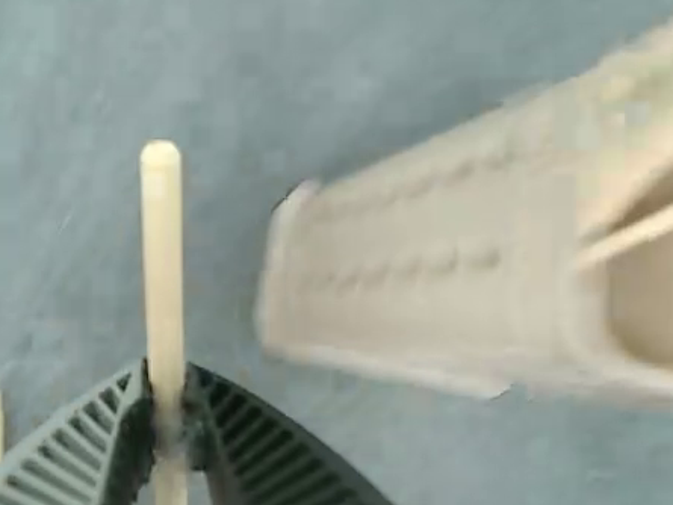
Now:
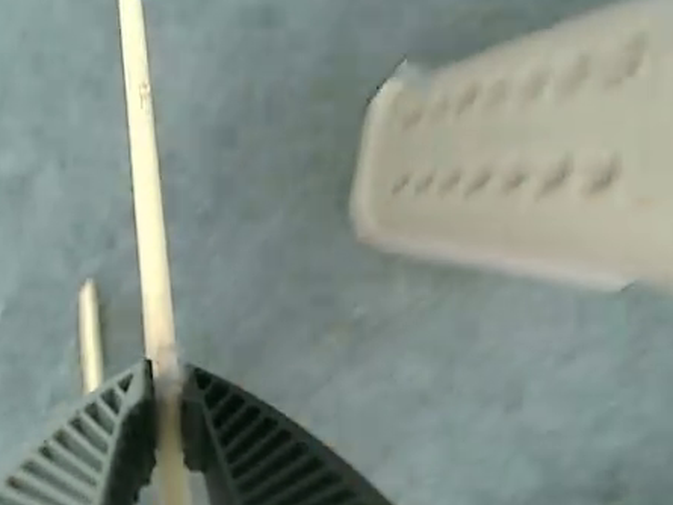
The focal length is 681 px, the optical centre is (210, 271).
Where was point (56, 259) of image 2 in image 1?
out of view
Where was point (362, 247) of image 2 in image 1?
[268, 353]
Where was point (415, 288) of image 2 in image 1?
[317, 393]
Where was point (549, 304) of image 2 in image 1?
[436, 410]
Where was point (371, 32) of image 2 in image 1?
[270, 159]
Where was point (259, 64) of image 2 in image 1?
hidden
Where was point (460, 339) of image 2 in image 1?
[360, 444]
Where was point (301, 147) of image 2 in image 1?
[211, 258]
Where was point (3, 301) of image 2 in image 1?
out of view
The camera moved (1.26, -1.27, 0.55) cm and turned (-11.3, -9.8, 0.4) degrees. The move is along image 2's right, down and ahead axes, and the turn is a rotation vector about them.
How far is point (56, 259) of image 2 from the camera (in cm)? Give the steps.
Same point in image 1: out of view, so can't triangulate
Estimated depth ≈ 25.5 cm
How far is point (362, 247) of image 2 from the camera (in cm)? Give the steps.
Same point in image 1: (268, 353)
Lens distortion: small
Without the rotation = (268, 353) rotated by (11.3, 9.8, -0.4) degrees = (388, 217)
Shift in y = 217 − 247 = -30 px
Pixels from centre = 217 − 271 = -54 px
Depth = (focal length × move down − pixels from centre × move ahead) ÷ shift = (681 × (-1.27) − (-54) × 0.55) ÷ (-30) = (-864.87 − (-29.7)) ÷ (-30) = -835.17 ÷ (-30) = 27.8 cm
